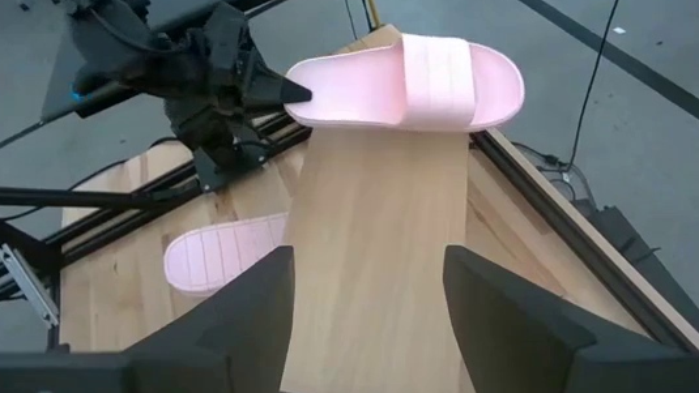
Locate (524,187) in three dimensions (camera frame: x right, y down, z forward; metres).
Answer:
(0.242, -0.013, 0.594)

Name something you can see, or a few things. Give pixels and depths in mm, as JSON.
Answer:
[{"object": "slide", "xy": [404, 85], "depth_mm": 482}]

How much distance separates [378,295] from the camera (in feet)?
1.365

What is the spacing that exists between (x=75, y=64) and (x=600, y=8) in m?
2.129

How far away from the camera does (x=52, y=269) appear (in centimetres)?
73.1

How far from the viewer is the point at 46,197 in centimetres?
63.1

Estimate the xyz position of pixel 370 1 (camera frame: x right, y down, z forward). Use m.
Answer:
(0.048, -0.450, 0.967)

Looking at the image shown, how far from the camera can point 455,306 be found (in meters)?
0.099

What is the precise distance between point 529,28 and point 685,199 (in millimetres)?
1048

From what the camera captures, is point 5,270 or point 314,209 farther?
point 5,270

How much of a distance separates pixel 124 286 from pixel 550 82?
1.763m

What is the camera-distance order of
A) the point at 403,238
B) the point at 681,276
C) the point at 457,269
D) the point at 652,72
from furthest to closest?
the point at 652,72 → the point at 681,276 → the point at 403,238 → the point at 457,269

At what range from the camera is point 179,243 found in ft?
1.997

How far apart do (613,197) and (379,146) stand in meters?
1.266

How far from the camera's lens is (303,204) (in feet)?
1.642

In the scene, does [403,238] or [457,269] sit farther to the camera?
[403,238]

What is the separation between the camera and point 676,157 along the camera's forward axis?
4.816ft

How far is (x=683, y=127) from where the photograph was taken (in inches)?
59.81
